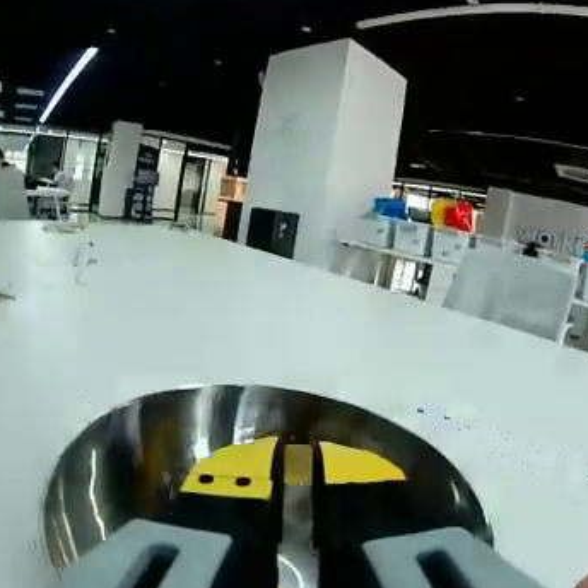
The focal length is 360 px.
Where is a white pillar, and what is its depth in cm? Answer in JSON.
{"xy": [325, 139], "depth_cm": 280.9}
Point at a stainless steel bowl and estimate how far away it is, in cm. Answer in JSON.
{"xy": [123, 467], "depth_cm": 14.8}
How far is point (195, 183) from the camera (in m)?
5.680
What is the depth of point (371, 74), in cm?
291.3
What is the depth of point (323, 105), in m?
2.820
